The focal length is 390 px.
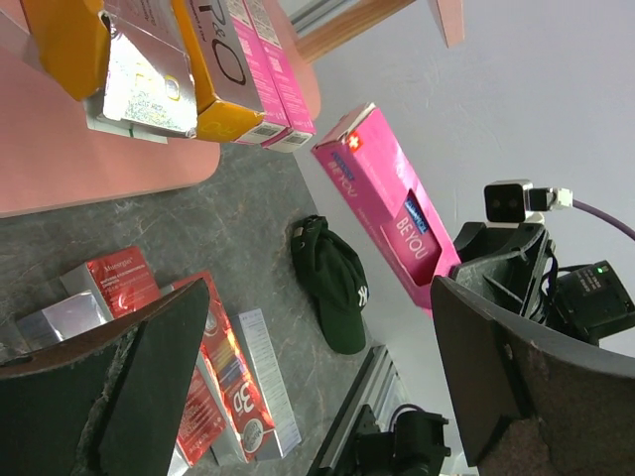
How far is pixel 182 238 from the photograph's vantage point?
1.521ft

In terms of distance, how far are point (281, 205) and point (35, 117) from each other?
42.0 cm

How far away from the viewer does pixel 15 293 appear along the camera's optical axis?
293mm

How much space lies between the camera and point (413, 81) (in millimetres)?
756

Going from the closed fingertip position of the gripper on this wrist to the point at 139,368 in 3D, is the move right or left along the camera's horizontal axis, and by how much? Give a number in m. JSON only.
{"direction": "left", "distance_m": 0.043}

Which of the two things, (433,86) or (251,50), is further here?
(433,86)

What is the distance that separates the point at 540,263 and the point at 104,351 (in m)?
0.351

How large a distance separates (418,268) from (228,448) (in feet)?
0.877

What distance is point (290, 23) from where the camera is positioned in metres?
0.458

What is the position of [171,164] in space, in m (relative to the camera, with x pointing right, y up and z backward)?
(-0.176, 0.087, -0.449)

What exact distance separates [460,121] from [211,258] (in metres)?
0.537

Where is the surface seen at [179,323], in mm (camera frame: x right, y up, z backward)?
(-45, -26, -120)

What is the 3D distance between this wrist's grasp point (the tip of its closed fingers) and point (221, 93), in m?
0.116

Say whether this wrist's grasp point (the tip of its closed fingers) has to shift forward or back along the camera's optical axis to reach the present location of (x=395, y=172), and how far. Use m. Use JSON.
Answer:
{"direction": "forward", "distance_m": 0.096}

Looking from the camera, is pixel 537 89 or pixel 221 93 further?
pixel 537 89

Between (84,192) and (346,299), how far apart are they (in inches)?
17.82

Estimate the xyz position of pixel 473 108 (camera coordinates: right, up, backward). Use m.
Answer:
(0.285, 0.247, -0.730)

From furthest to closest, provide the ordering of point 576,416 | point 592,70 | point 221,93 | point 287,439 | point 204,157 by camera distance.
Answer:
point 592,70 > point 204,157 > point 287,439 > point 221,93 > point 576,416

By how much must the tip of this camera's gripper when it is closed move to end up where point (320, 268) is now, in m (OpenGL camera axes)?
(-0.002, -0.030, -0.506)

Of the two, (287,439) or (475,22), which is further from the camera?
(475,22)

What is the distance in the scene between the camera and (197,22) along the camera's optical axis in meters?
0.196

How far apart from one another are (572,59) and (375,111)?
62.7cm

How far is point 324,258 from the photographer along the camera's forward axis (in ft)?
2.214

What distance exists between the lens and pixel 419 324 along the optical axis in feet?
2.859

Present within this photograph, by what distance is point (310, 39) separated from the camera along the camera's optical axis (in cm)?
45.0

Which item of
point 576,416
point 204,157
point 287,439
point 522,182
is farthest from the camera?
point 204,157

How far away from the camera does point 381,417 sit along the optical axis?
0.754 m
